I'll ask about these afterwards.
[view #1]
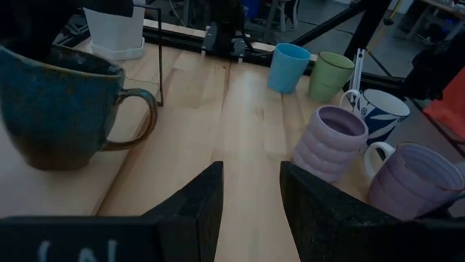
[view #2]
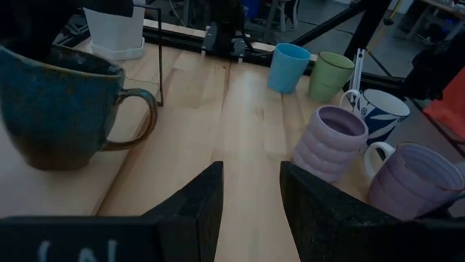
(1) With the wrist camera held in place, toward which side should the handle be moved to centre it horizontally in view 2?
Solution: right
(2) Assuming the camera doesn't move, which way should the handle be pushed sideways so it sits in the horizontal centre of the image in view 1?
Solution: right
